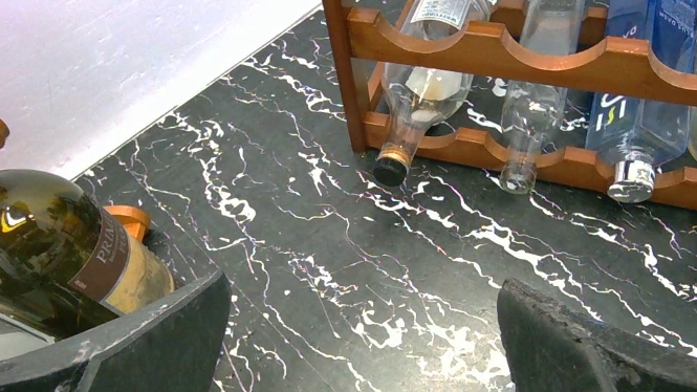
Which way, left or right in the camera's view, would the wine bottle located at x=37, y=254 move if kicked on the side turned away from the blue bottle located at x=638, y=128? right
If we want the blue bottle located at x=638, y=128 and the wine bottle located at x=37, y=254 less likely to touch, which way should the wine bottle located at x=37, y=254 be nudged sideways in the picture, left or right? left
